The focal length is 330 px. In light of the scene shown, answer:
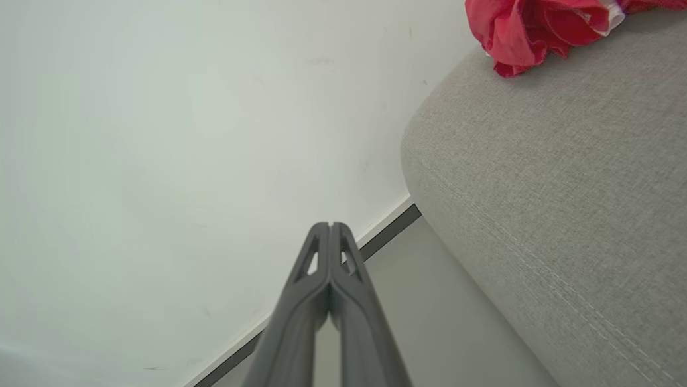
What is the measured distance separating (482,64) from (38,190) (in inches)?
31.99

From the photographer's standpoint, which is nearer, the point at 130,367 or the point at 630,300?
the point at 630,300

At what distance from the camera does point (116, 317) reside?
2.540 ft

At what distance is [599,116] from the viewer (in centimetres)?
21.6

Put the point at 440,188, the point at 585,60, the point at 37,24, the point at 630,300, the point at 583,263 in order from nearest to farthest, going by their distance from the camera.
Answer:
1. the point at 630,300
2. the point at 583,263
3. the point at 585,60
4. the point at 440,188
5. the point at 37,24

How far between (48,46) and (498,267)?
2.414 ft

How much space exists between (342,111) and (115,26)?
41.5cm

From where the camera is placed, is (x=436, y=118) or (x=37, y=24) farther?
(x=37, y=24)

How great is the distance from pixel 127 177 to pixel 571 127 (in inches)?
28.33

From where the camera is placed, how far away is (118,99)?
22.61 inches

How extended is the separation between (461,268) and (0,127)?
0.90m

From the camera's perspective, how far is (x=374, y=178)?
29.31 inches

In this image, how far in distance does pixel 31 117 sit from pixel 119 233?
271mm

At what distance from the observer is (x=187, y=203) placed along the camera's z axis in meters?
0.68

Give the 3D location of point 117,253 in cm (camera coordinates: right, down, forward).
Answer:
(-51.2, 13.4, 70.2)

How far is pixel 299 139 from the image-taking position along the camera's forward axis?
2.201 ft

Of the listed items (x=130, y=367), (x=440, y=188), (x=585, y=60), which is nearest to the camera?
(x=585, y=60)

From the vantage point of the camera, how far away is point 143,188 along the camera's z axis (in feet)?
2.13

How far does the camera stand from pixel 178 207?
0.68 metres

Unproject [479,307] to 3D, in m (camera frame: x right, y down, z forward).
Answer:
(0.238, 0.200, 0.566)

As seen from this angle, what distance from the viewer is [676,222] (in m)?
0.16

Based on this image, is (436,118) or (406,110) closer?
(436,118)

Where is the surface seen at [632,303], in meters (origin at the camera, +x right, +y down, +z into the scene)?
(0.148, 0.056, 0.162)
